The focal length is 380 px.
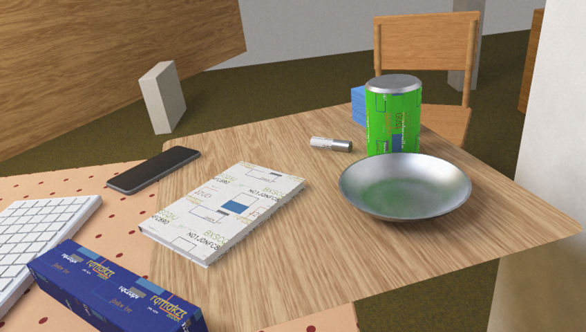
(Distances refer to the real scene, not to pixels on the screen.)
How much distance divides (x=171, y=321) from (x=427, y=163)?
13.79 inches

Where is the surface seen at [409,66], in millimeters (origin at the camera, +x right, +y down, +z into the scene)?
(513, -440, 1682)

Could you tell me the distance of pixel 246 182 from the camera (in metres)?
0.517

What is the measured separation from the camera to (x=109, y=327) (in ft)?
1.028

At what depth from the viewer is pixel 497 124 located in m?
2.512

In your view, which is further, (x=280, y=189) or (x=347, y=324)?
(x=280, y=189)

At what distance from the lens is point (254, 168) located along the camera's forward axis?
54.9cm

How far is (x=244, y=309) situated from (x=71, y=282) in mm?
160

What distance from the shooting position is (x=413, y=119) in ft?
1.652

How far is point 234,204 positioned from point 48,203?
26.9 centimetres

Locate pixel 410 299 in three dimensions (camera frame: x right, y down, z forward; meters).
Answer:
(0.418, 0.475, 1.364)

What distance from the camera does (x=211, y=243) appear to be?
1.343 ft

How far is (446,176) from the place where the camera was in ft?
1.519

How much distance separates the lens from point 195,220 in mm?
452

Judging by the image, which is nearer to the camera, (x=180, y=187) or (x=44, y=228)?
(x=44, y=228)

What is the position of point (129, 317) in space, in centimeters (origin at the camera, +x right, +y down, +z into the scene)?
(-13.0, 12.0, 30.4)

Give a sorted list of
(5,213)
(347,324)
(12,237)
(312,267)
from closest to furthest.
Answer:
(347,324)
(312,267)
(12,237)
(5,213)

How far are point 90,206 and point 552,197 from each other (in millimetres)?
687

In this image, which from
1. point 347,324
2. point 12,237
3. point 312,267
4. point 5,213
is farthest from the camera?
point 5,213

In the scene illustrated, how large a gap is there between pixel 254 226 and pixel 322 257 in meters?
0.096

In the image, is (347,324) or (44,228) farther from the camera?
(44,228)

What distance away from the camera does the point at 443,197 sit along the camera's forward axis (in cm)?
44.2

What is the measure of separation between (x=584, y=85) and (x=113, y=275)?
611 mm
